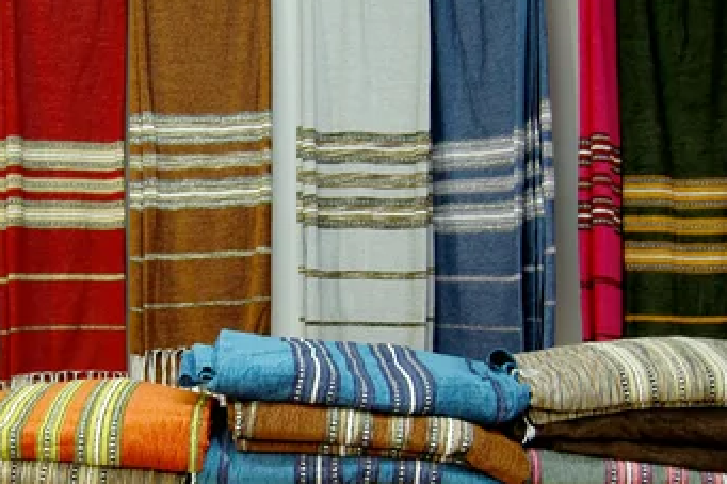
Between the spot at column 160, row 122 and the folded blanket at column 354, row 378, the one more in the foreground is the folded blanket at column 354, row 378.
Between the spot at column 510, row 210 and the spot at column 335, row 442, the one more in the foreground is the spot at column 335, row 442.
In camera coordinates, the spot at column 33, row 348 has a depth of 1.93 m.
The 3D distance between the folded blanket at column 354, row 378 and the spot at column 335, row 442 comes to 0.10 m.
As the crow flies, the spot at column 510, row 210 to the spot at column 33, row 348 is 1.15 m.
